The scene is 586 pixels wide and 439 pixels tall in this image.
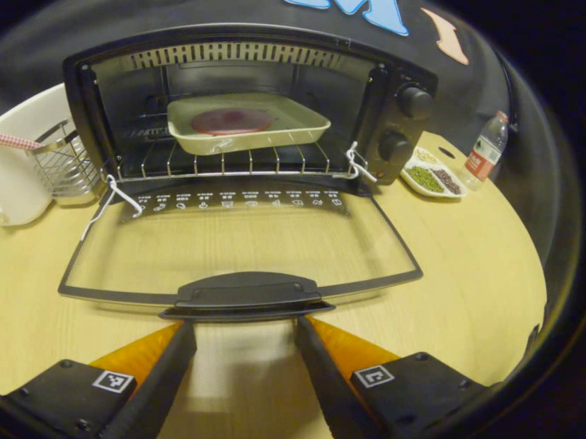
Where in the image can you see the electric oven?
(245, 107)

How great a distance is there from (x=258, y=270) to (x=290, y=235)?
0.054 metres

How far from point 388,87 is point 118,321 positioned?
34.0 centimetres

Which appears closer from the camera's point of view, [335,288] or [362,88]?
[335,288]

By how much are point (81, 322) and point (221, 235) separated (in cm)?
17.1

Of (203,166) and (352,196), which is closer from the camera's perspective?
(203,166)

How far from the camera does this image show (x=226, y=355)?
0.441ft

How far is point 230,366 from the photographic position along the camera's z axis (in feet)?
0.423

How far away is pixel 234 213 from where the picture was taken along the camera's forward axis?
230mm

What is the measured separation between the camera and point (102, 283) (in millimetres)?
143

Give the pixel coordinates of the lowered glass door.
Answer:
(238,241)

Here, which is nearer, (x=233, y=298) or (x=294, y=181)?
(x=233, y=298)

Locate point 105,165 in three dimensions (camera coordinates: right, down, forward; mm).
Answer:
(-187, -67, 167)

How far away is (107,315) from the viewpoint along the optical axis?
4.94 inches

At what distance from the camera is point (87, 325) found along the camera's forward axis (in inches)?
4.39

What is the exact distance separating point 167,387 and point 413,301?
0.740 feet

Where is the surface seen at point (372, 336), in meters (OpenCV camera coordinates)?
(0.077, 0.113, 0.167)

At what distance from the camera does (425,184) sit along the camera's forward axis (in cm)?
32.4
